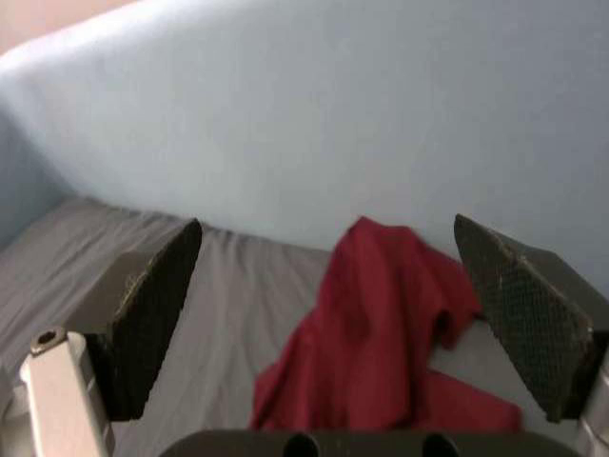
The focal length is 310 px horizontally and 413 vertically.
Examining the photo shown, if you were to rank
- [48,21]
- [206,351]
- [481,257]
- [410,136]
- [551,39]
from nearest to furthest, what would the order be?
[481,257] < [551,39] < [410,136] < [206,351] < [48,21]

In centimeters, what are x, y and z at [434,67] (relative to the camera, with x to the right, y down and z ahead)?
(12.9, -11.9, 29.8)

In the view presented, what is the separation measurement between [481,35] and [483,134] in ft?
0.247

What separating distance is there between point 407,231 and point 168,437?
1.272 feet

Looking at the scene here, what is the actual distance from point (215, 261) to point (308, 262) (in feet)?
0.635

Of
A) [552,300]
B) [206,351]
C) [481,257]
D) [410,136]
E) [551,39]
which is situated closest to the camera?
[552,300]

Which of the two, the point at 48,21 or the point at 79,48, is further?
the point at 48,21

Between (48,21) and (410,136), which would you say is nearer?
(410,136)

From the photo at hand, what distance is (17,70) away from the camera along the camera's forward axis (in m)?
0.734

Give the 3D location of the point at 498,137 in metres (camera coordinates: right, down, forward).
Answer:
(0.197, -0.070, 0.307)

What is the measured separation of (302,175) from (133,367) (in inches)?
15.63

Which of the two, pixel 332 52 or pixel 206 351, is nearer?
pixel 332 52

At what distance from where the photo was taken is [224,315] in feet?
1.697

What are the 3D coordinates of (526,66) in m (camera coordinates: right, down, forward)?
(0.194, -0.106, 0.264)

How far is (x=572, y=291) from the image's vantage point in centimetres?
7.2

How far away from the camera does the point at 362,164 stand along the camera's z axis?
40.1 centimetres

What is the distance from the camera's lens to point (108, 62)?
0.541m

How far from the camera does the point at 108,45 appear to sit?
0.531 m

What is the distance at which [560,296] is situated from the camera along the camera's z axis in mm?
70

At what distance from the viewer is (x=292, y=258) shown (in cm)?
56.5

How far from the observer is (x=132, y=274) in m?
0.084

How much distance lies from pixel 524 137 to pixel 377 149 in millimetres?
148

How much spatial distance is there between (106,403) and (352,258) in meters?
0.394
